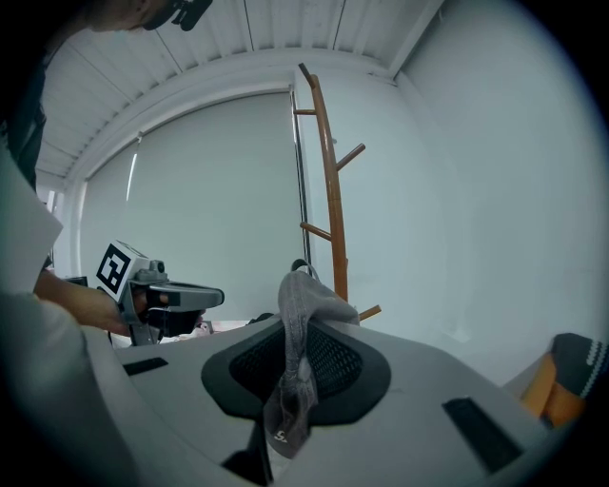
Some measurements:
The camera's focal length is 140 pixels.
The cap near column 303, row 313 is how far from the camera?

Its depth is about 92 millimeters.

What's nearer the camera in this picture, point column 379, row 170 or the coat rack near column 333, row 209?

That's the coat rack near column 333, row 209.

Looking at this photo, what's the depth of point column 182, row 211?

About 842 millimeters.

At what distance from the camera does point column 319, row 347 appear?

The camera is 78 millimeters from point column 319, row 347.

